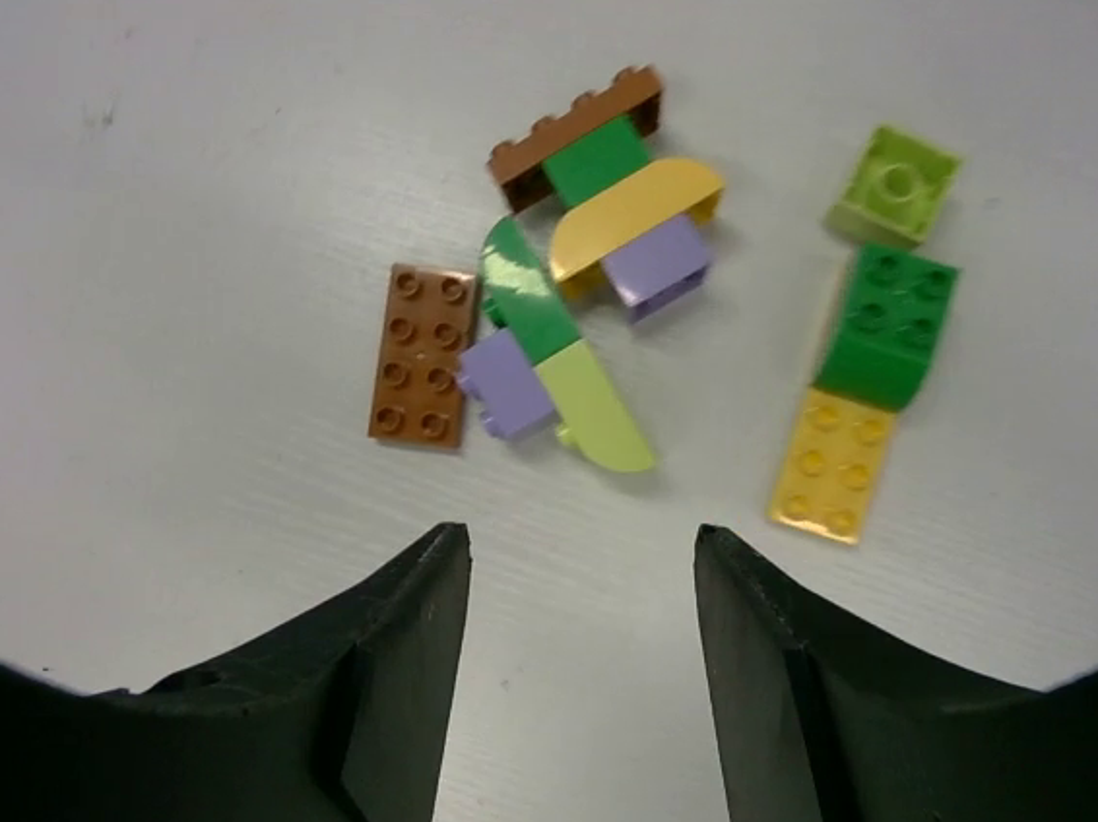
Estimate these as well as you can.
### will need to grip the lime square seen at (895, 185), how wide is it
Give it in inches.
1.2 inches

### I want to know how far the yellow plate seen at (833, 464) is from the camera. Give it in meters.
0.260 meters

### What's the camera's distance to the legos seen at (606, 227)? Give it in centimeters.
24.6 centimeters

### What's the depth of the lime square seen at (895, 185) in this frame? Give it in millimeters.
256 millimeters

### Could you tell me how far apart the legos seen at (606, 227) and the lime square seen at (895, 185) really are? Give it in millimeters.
100 millimeters

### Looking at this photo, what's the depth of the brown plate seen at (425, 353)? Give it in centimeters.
26.8 centimeters

